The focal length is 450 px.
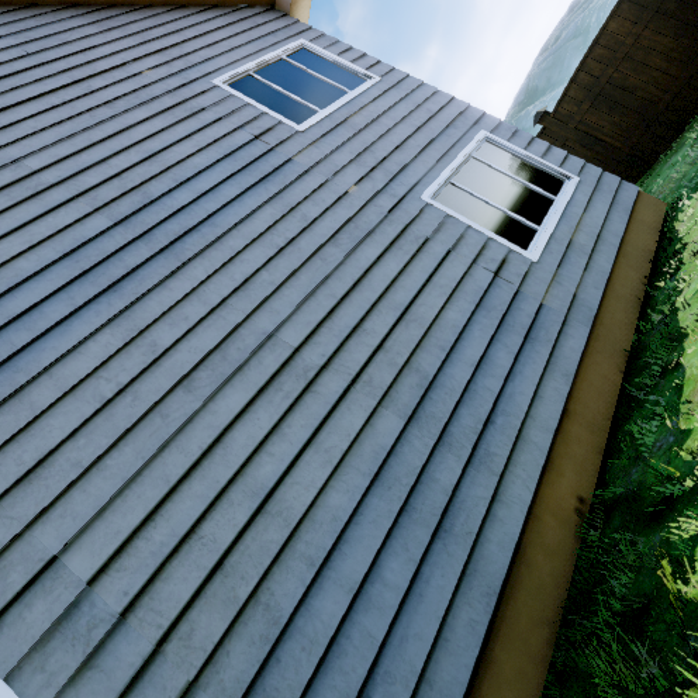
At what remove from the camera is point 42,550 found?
242cm

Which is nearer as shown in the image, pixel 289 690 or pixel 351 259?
pixel 289 690

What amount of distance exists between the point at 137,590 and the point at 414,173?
4.76 metres

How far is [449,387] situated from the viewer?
3703mm

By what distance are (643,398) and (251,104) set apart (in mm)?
5065

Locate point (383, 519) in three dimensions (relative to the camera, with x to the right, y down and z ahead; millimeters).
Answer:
(209, 1102, 3003)

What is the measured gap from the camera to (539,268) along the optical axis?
4801mm

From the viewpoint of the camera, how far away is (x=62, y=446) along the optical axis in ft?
8.95

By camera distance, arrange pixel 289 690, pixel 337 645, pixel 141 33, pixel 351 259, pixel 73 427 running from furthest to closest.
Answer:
pixel 141 33 > pixel 351 259 > pixel 73 427 > pixel 337 645 > pixel 289 690

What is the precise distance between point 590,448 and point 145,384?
11.2 feet

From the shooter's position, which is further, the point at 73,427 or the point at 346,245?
the point at 346,245

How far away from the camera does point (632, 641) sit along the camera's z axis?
2468 millimetres

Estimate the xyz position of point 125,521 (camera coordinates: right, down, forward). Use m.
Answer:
(-1.33, 1.02, 2.60)

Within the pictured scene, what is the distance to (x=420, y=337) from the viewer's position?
154 inches

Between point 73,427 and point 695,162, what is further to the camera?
point 695,162

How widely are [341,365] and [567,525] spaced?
1936mm

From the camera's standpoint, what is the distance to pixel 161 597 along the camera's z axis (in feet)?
8.08

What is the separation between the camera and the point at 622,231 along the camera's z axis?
18.1 feet

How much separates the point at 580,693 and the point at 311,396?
2.24 meters

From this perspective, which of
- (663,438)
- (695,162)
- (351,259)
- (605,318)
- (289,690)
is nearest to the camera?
(289,690)

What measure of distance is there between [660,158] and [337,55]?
600 cm

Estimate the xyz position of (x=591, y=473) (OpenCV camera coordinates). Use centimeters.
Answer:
(181, 93, 362)

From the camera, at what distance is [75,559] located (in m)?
2.44
